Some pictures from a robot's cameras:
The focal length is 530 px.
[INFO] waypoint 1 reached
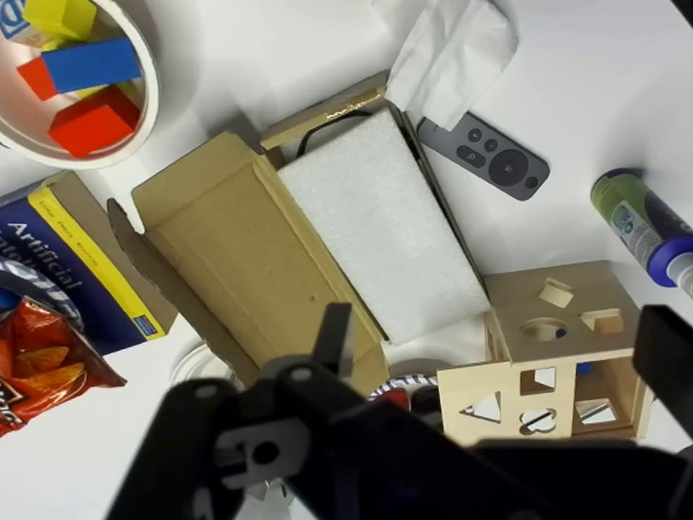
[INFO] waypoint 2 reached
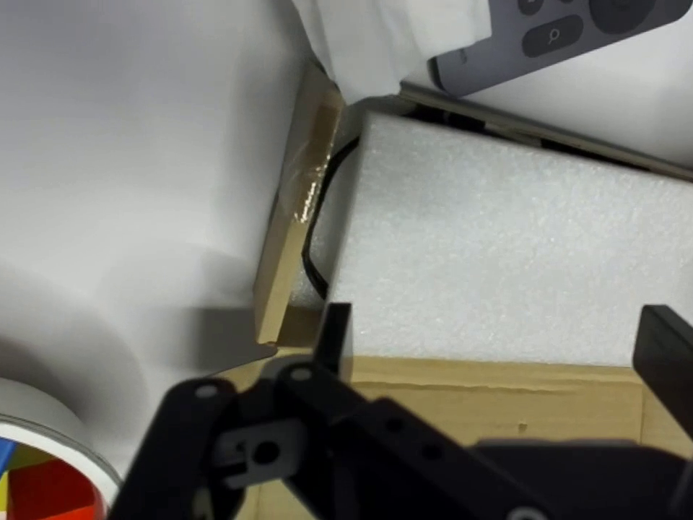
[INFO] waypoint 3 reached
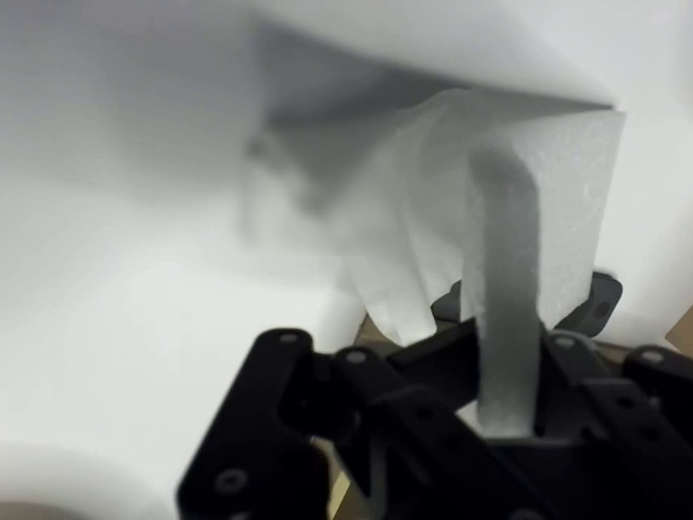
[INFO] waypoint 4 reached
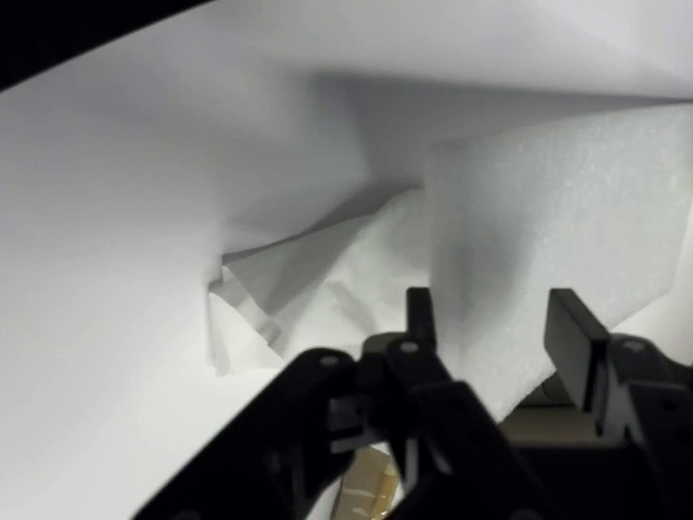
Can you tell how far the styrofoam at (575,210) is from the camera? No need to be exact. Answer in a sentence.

The camera is 230 millimeters from the styrofoam at (575,210).

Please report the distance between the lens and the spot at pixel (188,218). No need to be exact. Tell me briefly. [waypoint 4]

Depth: 225 millimeters.

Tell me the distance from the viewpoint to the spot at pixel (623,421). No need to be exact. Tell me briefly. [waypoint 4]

Around 96 millimeters.

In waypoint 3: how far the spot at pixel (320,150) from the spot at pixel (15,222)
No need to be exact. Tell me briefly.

Best guess: 126 millimeters.

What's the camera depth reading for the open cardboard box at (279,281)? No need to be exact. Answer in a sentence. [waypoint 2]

The open cardboard box at (279,281) sits about 235 millimeters away.

